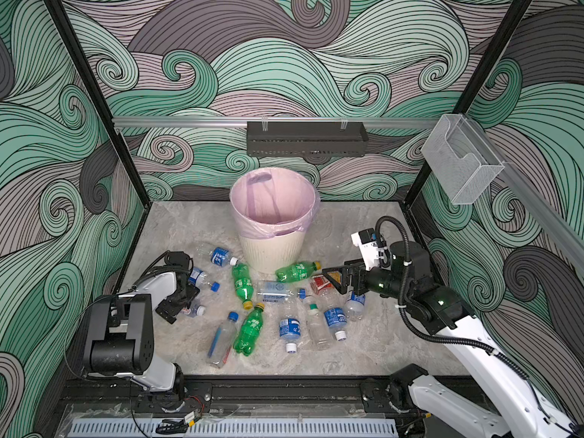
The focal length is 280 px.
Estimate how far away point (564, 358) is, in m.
0.63
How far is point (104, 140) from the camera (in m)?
0.96
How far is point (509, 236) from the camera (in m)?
0.77
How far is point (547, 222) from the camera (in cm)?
63.6
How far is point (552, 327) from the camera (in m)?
0.65
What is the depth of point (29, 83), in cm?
65.9
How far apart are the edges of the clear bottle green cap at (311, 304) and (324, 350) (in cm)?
13.9
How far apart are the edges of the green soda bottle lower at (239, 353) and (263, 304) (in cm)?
16.3
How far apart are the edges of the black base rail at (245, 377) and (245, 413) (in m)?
0.08
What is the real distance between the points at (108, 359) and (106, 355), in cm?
0.8
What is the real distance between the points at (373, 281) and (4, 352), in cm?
81.9
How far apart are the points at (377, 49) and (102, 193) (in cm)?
99.4
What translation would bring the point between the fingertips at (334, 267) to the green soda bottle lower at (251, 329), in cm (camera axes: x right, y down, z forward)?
-22.1, 20.0, 10.1
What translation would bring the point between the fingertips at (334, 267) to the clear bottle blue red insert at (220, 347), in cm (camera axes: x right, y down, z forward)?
-31.6, 26.3, 12.0
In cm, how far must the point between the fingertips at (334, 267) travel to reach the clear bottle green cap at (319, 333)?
27.9
